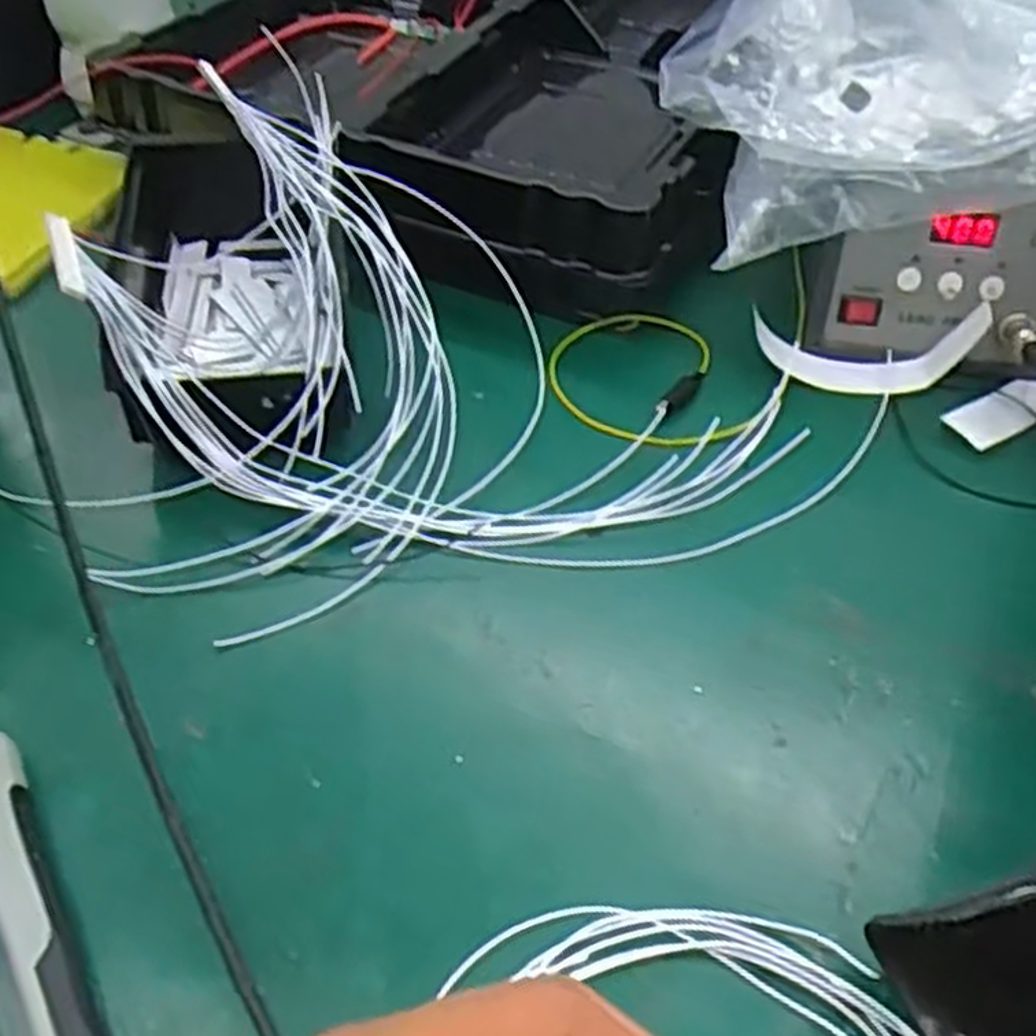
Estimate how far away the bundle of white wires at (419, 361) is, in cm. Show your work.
Opposite edges: (53, 217), (679, 562)
Actual size ≈ 33.9 cm
Apparent size = sqrt((679 - 53)^2 + (562 - 217)^2) = 715 px
Focal length ≈ 1030 px
Depth = focal length * actual size / apparent size = 1030 * 33.9 / 715 = 48.8 cm
